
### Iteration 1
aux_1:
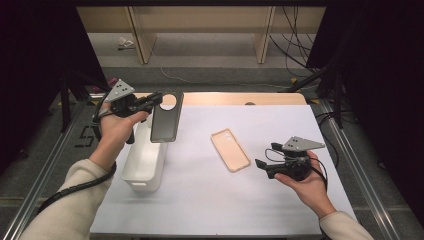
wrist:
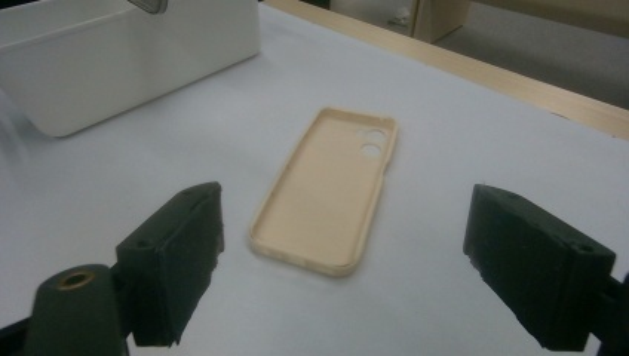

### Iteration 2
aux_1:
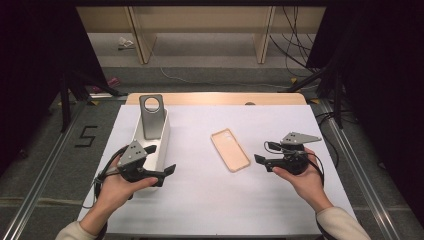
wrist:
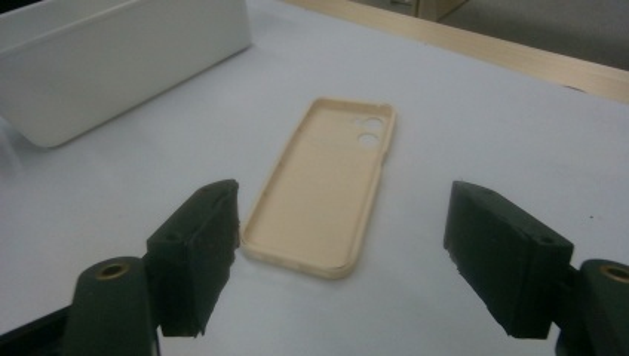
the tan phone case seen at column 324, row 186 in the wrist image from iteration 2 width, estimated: 0.086m
